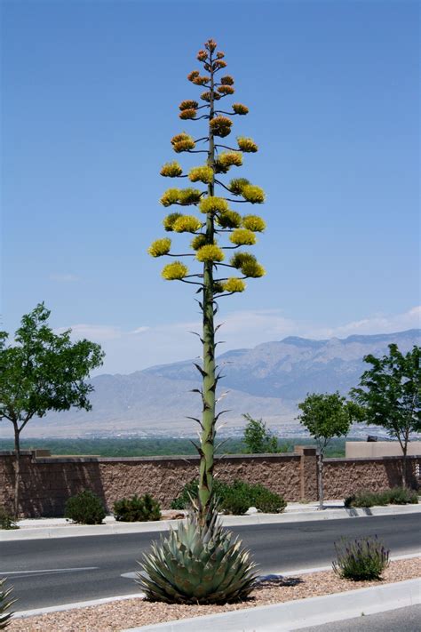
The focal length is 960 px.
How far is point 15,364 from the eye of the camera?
2811cm

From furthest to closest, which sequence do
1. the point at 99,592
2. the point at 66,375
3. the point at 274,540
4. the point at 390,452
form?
the point at 390,452, the point at 66,375, the point at 274,540, the point at 99,592

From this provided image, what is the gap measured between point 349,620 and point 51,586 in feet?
17.6

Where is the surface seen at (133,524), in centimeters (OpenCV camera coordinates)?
(-203, 550, 2538)

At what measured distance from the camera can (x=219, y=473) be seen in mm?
33219

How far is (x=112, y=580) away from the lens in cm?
1547

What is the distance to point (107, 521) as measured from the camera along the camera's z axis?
89.7 feet

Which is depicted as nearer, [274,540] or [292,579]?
[292,579]

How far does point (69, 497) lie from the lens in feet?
95.8

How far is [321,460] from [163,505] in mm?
6482

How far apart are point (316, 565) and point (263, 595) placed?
179 inches

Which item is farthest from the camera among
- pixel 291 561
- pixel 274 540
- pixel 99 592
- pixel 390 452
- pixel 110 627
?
pixel 390 452

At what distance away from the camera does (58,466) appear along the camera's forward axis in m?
29.5

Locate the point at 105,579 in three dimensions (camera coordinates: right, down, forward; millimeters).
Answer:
(-1712, 4277, 15609)

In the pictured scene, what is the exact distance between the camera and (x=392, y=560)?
54.1ft

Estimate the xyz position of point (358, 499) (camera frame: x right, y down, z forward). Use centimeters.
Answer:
(511, 632, 3312)

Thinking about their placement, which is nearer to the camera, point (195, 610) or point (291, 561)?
point (195, 610)

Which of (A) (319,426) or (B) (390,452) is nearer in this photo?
(A) (319,426)

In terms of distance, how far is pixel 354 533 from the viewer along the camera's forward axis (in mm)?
23812

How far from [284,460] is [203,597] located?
23.6m

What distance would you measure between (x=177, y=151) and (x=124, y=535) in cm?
1346

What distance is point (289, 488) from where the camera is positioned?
35.1 m

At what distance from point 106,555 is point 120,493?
11435mm
